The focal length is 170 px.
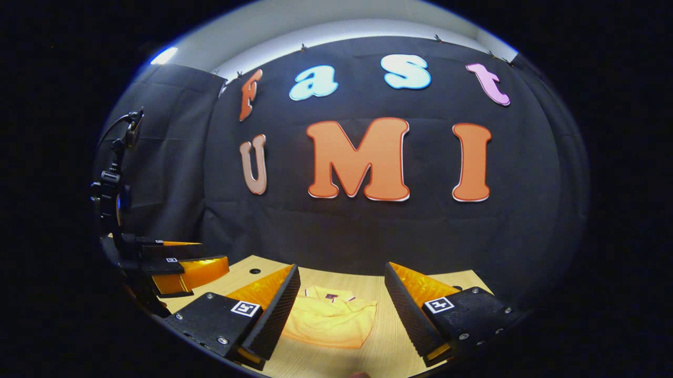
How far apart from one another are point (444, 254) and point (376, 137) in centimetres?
51.1

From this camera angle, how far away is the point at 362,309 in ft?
1.288

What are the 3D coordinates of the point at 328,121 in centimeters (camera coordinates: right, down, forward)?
(-2.8, -28.1, 53.1)

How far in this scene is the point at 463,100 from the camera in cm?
37.9

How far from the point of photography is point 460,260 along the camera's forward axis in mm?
452

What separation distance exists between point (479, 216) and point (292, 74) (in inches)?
39.71

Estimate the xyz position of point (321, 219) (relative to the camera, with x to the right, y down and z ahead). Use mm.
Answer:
(-54, 103, 577)

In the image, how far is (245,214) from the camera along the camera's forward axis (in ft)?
2.305

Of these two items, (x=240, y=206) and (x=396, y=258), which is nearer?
(x=396, y=258)

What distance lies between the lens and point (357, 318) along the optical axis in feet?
1.145

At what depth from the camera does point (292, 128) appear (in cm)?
58.1

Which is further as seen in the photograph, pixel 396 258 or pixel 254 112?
pixel 254 112

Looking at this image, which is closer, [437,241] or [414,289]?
[414,289]

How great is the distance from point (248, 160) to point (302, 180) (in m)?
0.294

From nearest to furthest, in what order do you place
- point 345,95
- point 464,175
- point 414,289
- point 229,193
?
point 414,289
point 464,175
point 345,95
point 229,193

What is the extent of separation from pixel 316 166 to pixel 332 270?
0.454 m

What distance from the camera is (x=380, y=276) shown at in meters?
0.596

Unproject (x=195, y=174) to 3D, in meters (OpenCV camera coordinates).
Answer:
(-0.772, -0.122, 0.675)

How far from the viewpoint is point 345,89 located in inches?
20.15

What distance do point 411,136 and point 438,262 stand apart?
49.6 centimetres

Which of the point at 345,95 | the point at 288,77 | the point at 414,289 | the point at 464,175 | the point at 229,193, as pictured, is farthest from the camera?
the point at 229,193

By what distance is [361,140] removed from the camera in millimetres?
502

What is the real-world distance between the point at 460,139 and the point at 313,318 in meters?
0.752
